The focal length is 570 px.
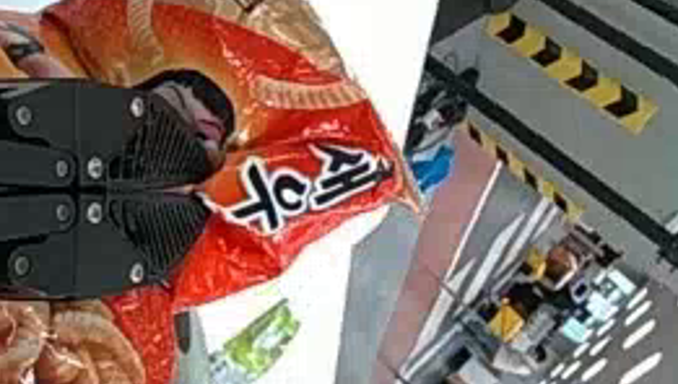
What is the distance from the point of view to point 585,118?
2.296 m

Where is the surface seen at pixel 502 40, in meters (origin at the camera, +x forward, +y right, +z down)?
(2.412, 0.716, -0.666)

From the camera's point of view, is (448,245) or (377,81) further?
(448,245)

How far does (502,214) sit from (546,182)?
123.89 inches

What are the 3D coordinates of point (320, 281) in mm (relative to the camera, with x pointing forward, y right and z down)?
(949, -29, 150)

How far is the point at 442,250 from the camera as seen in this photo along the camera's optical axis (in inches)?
191.36

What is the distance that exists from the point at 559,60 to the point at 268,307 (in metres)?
1.973

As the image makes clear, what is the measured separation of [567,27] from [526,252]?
7841mm

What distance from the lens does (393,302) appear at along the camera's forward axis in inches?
188.15

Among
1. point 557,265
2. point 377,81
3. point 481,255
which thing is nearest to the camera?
point 377,81

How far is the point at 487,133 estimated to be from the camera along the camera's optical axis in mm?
2806

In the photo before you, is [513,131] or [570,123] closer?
[513,131]

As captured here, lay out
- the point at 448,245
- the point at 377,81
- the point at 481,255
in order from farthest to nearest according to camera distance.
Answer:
the point at 481,255 → the point at 448,245 → the point at 377,81

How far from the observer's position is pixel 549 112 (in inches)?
96.01

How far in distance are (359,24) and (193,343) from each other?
0.330 m

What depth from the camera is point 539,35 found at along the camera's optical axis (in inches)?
91.63

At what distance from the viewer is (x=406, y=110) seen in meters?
0.644

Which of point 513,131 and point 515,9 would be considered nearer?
point 513,131

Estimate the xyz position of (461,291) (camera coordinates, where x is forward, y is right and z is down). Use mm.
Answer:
(7013, 1541, 1261)

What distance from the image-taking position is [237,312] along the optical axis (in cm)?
67.2

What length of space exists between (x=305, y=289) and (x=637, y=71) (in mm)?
2015

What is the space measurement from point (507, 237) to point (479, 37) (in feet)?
16.108

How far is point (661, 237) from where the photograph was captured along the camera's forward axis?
1418mm
